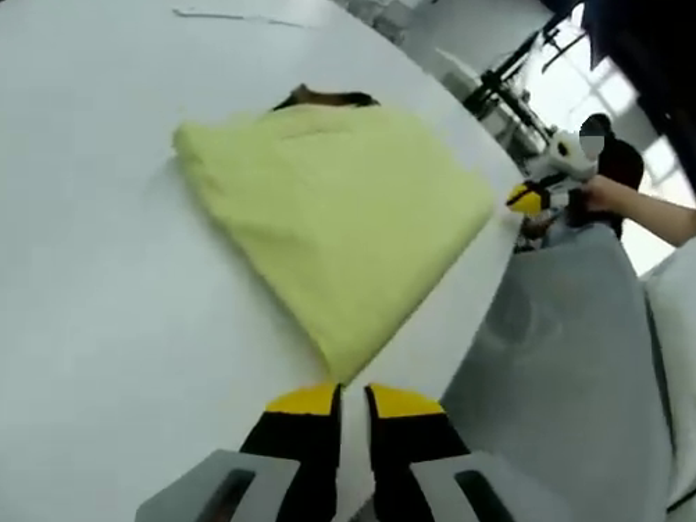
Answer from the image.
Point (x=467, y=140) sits 55 cm from the camera.
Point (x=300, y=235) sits 17 cm from the camera.
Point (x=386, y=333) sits 18 cm from the camera.
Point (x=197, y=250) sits 15 cm from the camera.
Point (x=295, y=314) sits 15 cm from the camera.
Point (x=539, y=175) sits 39 cm from the camera.
